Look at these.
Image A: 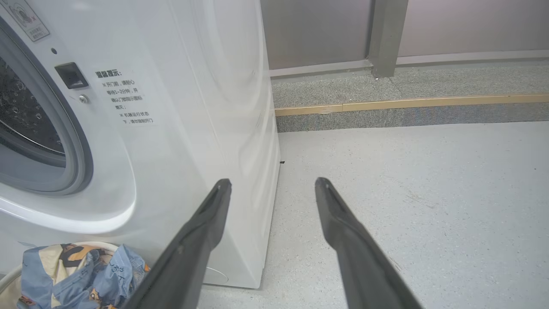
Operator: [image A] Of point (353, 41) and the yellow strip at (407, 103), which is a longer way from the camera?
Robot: Point (353, 41).
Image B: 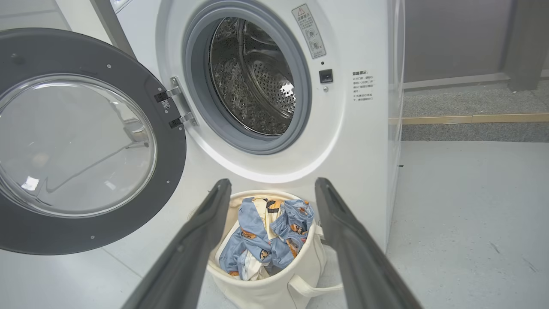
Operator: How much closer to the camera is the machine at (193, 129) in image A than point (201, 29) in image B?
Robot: 9.2 inches.
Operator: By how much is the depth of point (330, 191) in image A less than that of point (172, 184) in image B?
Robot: 19.7 inches.
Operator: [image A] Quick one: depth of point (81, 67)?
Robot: 6.3 inches.
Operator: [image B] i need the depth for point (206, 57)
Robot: 21.3 inches.
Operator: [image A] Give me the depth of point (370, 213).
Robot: 23.2 inches.
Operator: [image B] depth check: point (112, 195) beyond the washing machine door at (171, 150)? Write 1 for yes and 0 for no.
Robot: 0
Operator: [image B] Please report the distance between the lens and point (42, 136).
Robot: 15.4 inches.
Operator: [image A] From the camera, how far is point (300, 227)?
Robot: 22.9 inches.
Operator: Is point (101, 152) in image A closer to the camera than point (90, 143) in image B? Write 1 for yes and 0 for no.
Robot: 1
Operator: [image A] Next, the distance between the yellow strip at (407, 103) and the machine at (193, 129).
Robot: 34.8 inches.
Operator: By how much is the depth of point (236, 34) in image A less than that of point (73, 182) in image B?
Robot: 4.5 inches.
